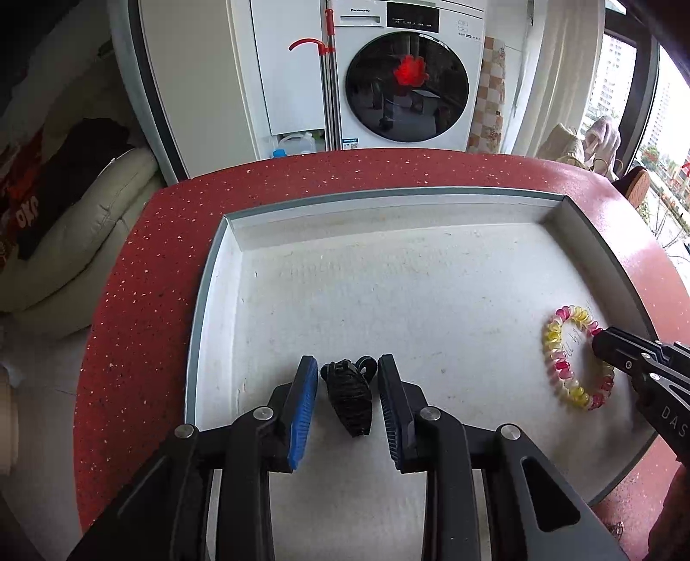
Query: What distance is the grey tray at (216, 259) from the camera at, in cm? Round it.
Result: approx. 14 centimeters
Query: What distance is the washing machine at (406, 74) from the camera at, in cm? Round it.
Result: approx. 73 centimeters
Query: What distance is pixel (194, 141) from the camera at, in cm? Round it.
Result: approx. 62 centimeters
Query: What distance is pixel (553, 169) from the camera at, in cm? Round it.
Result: approx. 27 centimeters
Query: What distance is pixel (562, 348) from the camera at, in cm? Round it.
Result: approx. 12 centimeters
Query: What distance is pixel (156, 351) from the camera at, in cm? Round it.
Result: approx. 15 centimeters
